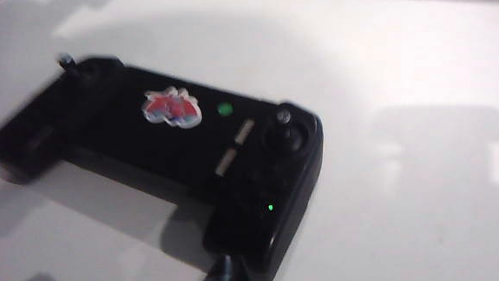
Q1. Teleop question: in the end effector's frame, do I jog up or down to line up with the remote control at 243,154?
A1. Go down.

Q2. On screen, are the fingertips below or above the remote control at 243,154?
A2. The fingertips appear below the remote control at 243,154 in the 2D image.

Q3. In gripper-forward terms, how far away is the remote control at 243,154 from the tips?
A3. The remote control at 243,154: 5.0 in.

